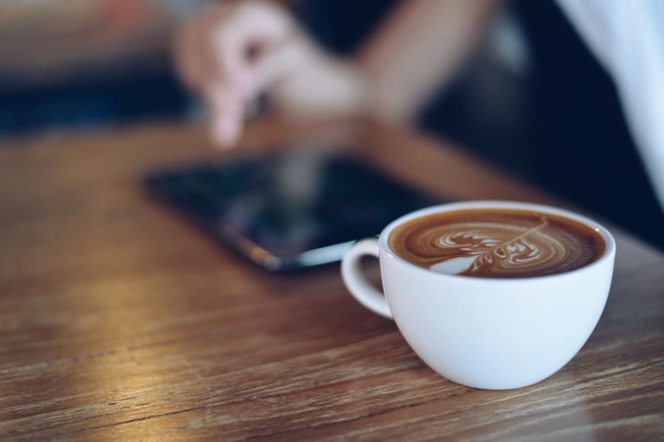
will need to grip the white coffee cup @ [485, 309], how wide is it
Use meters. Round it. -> 0.10 meters
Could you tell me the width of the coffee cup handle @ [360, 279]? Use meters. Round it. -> 0.02 meters
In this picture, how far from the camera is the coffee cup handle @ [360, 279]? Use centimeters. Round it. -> 48 centimeters
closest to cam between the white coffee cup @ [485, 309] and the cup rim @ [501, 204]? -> the white coffee cup
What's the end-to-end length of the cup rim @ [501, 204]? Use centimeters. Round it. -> 11 centimeters
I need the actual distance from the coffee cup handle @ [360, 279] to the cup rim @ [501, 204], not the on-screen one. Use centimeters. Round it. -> 7 centimeters
